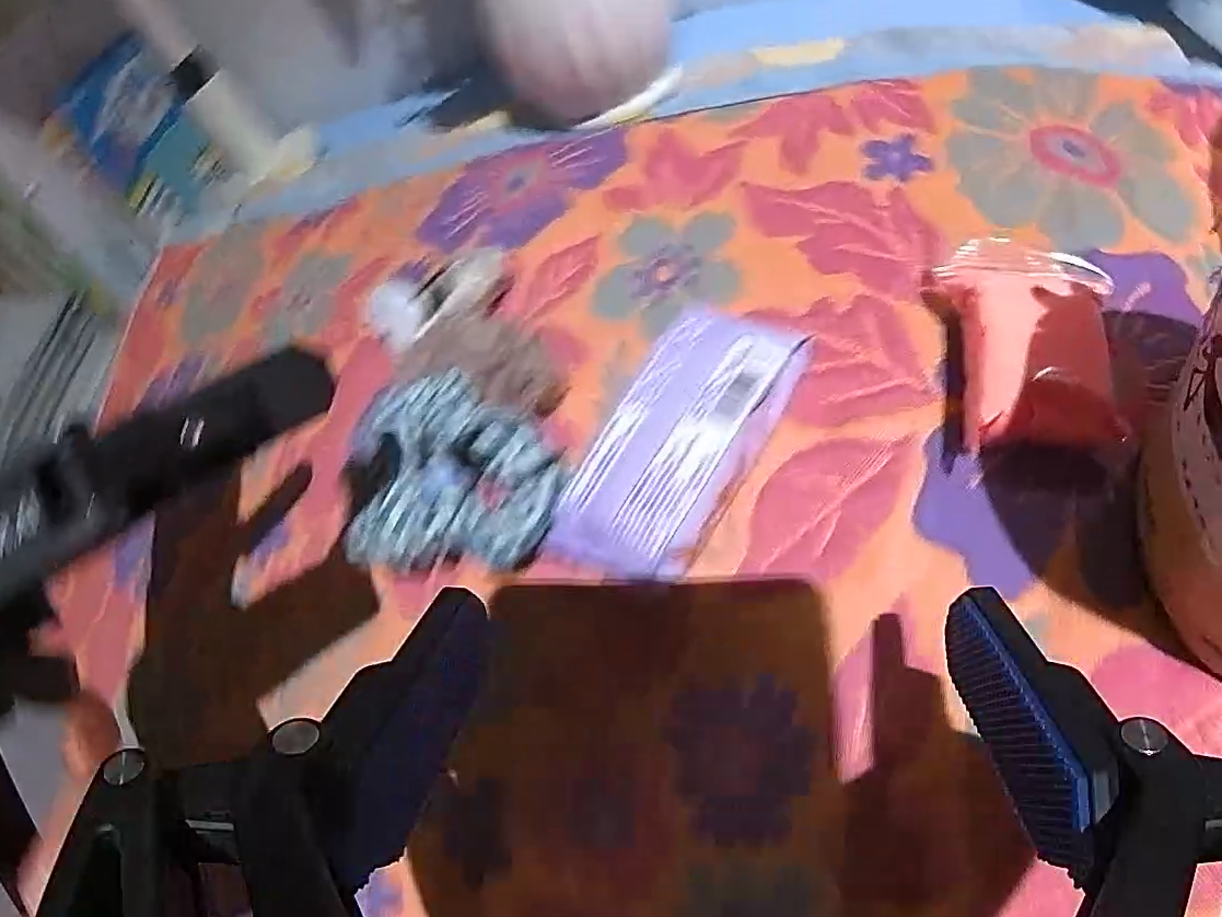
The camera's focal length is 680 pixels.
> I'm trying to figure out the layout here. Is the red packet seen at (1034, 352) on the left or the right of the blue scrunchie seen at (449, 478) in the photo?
right
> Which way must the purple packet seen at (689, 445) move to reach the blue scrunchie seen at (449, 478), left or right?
left
